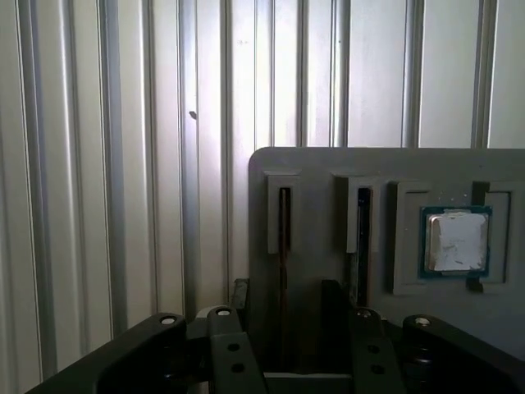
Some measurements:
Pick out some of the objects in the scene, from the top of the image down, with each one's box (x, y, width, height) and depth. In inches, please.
- gray plastic tray: [249, 148, 276, 212], 6.5 in
- CPU processor chip: [419, 207, 72, 70], 6.3 in

